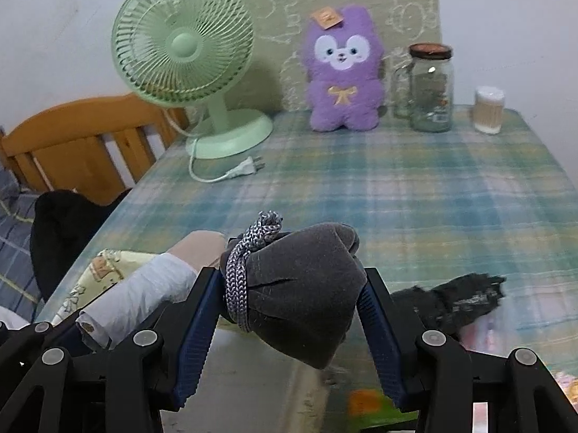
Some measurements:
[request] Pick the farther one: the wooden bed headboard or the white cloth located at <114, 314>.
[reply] The wooden bed headboard.
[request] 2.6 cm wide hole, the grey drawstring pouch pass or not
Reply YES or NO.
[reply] NO
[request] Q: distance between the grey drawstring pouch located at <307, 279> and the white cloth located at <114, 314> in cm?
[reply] About 7.3 cm apart.
